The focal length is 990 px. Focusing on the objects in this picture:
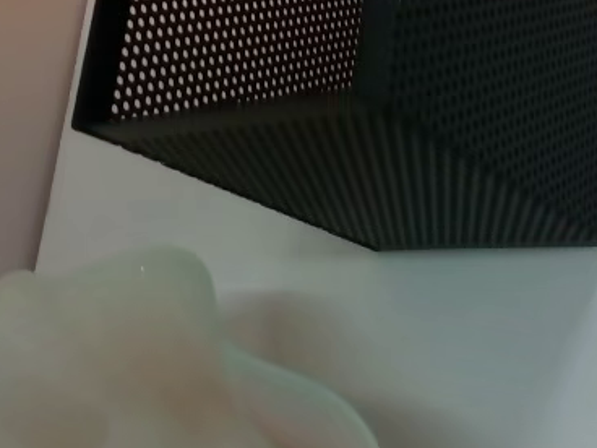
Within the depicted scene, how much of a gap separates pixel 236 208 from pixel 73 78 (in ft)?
0.37

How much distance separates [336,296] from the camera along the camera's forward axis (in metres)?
0.28

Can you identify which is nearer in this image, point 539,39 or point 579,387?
point 539,39

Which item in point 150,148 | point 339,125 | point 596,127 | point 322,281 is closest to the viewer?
point 339,125

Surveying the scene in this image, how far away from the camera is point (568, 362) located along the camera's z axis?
23.5 cm

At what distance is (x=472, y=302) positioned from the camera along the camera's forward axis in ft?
0.84

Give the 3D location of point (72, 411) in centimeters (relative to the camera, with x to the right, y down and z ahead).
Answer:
(-6.8, 5.7, 30.5)

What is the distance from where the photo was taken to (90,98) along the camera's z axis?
20.0 cm

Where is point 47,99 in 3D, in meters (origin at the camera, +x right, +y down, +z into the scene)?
(-0.097, -0.048, 0.384)

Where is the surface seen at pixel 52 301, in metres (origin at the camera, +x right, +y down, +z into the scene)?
(-0.068, 0.021, 0.279)

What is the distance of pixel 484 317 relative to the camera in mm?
252

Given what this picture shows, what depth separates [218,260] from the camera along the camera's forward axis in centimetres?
31.6

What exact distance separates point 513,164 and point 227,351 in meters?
0.08

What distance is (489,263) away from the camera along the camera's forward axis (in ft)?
0.84

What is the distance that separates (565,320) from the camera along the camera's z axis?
0.24 m

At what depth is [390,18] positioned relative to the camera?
0.16 metres

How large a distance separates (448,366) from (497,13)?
0.329ft

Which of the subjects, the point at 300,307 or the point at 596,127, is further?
the point at 300,307

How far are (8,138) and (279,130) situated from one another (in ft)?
0.72

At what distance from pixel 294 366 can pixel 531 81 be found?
12.0 cm

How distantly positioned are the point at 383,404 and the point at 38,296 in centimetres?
10.1

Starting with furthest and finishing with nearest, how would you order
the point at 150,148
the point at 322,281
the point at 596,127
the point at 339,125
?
the point at 322,281 > the point at 596,127 > the point at 150,148 > the point at 339,125

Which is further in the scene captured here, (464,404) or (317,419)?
(464,404)
